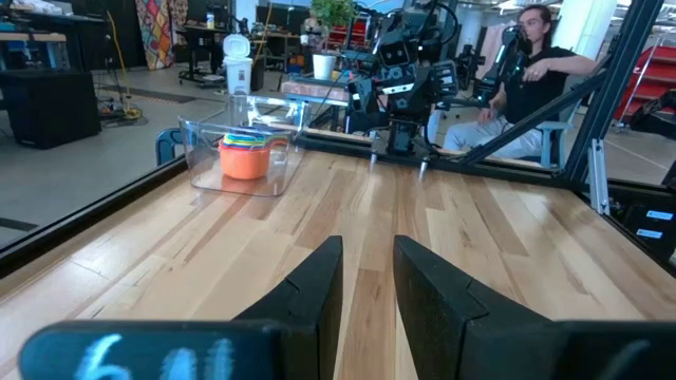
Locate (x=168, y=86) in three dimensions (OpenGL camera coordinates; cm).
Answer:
(-238.9, 148.8, -472.2)

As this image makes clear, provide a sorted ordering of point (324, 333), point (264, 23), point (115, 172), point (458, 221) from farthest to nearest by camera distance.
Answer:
point (264, 23) → point (115, 172) → point (458, 221) → point (324, 333)

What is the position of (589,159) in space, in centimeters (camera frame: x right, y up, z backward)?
(48.8, 6.5, -66.3)

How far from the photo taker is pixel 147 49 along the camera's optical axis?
450.1cm

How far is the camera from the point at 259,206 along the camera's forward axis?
0.50m

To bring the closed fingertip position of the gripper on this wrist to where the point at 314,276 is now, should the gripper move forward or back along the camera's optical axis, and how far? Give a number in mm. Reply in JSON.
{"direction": "back", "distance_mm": 34}

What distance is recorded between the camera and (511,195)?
64.5cm

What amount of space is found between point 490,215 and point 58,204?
2463mm

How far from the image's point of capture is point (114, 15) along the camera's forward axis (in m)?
4.09

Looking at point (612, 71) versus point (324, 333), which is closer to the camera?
point (324, 333)

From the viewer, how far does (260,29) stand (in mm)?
4212

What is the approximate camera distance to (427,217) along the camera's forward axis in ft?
1.71

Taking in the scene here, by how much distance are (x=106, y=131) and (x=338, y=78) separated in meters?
2.71

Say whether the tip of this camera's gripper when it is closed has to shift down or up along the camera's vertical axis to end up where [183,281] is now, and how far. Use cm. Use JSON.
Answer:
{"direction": "down", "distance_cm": 6.9}

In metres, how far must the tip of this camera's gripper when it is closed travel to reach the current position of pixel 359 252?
0.31

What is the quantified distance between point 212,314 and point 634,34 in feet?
2.57

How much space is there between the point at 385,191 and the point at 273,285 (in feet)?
1.01

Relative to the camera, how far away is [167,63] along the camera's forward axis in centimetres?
468.1

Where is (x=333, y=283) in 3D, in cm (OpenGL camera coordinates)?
(-0.2, -2.0, -7.5)

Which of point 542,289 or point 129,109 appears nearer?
point 542,289

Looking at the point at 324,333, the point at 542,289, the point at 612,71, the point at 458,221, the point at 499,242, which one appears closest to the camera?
the point at 324,333

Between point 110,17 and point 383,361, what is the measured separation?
5093 mm

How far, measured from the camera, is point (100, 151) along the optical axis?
289.1cm

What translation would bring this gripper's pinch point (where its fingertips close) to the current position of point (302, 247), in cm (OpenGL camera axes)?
(-5.6, -4.7, -30.5)

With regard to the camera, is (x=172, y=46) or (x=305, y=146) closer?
(x=305, y=146)

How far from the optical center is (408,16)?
570 mm

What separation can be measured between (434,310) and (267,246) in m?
0.35
